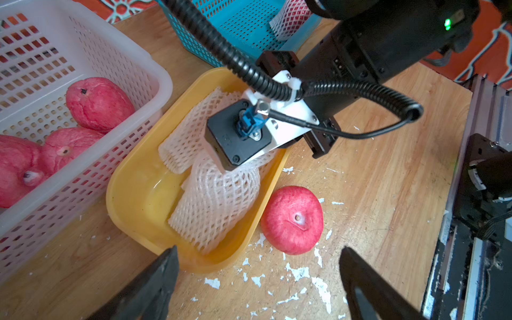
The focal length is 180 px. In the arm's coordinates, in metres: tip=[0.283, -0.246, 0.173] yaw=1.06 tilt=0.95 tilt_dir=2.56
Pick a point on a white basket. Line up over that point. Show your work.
White basket: pixel (59, 46)
Going straight down, the gripper lands at: (247, 255)
Offset right in the image ≈ -0.300 m
Offset up in the image ≈ 0.267 m
Image right, in the arm's axes = (cos(yaw), sin(yaw)) = (cos(1.06), sin(1.06)) = (0.489, 0.872)
Image up, in the arm's axes = (-sin(yaw), cos(yaw)) = (-0.872, 0.489)
Move = offset right × image right + offset up × image up = -0.300 × (0.489, 0.872) + 0.267 × (-0.872, 0.489) = (-0.380, -0.131) m
Goal = tip + move = (0.283, -0.246) + (-0.380, -0.131) = (-0.097, -0.377) m
Distance to move = √((-0.380)² + (-0.131)²) = 0.402 m
Lined up before the move (within 0.02 m)? 0.402 ≥ 0.02, so no
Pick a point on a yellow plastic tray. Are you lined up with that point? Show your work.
Yellow plastic tray: pixel (144, 191)
Going straight down, the gripper lands at: (247, 255)
Offset right in the image ≈ -0.138 m
Offset up in the image ≈ 0.070 m
Image right, in the arm's axes = (cos(yaw), sin(yaw)) = (cos(1.06), sin(1.06)) = (0.489, 0.872)
Image up, in the arm's axes = (-sin(yaw), cos(yaw)) = (-0.872, 0.489)
Move = offset right × image right + offset up × image up = -0.138 × (0.489, 0.872) + 0.070 × (-0.872, 0.489) = (-0.129, -0.086) m
Goal = tip + move = (0.283, -0.246) + (-0.129, -0.086) = (0.154, -0.332) m
Distance to move = √((-0.129)² + (-0.086)²) = 0.155 m
Lined up (within 0.02 m)? 0.155 ≥ 0.02, so no
